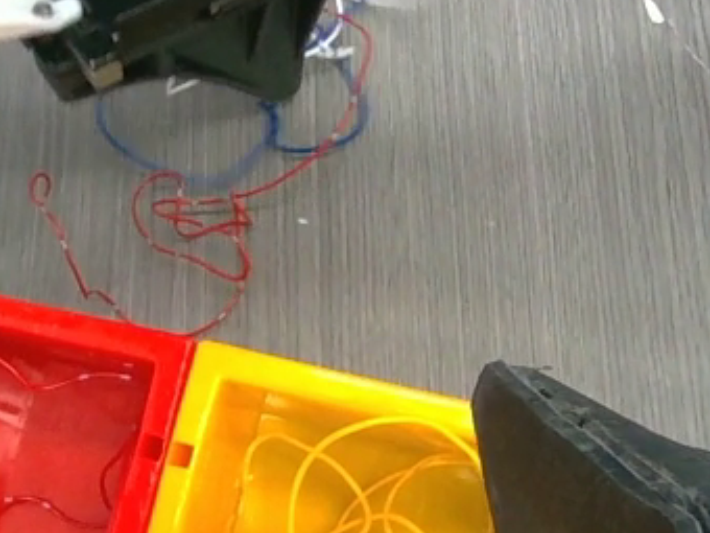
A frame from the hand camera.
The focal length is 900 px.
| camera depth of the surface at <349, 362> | 0.347 meters |
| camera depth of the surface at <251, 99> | 0.379 meters |
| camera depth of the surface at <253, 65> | 0.326 meters |
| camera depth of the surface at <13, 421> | 0.344 meters |
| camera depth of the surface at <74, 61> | 0.254 meters |
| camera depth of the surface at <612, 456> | 0.105 meters |
